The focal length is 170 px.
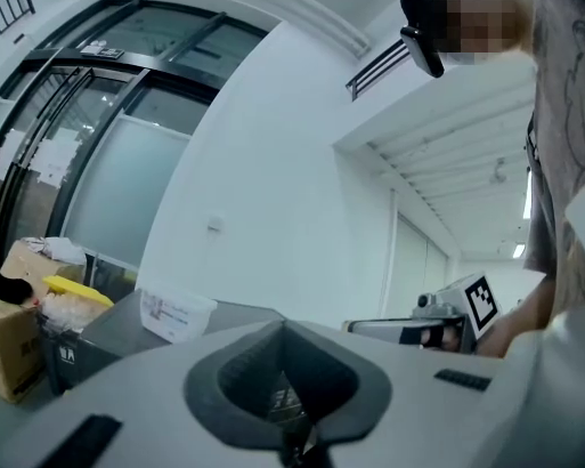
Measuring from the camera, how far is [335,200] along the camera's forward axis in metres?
1.61

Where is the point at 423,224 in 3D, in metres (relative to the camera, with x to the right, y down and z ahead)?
(2.465, -0.189, 2.840)

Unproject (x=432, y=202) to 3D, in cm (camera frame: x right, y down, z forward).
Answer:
(243.7, -54.8, 254.4)

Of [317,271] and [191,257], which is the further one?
[317,271]

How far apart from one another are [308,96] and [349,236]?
156.7 centimetres

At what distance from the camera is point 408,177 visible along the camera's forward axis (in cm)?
218.3

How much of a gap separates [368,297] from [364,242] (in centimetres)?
61.3

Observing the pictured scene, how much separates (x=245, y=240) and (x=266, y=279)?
0.32 metres

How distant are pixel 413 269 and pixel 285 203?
264.4 centimetres

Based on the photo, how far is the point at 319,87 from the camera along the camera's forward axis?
171.0 cm

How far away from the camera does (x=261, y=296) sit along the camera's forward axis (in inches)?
46.02

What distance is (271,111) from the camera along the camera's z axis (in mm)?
1346

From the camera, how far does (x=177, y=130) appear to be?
1.28 metres

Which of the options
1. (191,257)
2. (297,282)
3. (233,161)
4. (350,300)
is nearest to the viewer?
(191,257)

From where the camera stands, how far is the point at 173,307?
0.26m

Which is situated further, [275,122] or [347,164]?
[347,164]

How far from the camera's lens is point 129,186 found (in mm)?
1025

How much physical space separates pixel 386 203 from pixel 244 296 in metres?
2.03

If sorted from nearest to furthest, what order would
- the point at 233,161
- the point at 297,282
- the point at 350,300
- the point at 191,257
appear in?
1. the point at 191,257
2. the point at 233,161
3. the point at 297,282
4. the point at 350,300

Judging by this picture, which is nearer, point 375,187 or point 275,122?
point 275,122

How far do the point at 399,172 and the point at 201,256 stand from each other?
102.11 inches

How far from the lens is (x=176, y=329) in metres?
0.25

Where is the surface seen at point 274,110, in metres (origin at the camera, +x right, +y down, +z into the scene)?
(-0.149, -1.121, 1.360)
